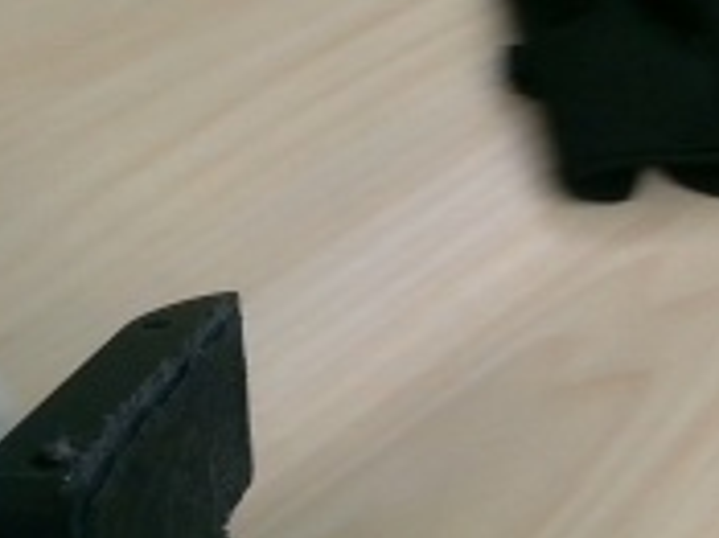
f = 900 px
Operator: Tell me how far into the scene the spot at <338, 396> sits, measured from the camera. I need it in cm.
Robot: 22.6 centimetres.
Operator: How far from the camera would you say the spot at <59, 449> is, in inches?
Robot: 2.8 inches.
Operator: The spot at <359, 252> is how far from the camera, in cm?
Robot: 24.4 centimetres.
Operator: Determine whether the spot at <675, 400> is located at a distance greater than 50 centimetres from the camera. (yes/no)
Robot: No.
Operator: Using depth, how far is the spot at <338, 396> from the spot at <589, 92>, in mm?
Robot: 111 millimetres.
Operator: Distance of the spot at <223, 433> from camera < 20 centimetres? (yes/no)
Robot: Yes.
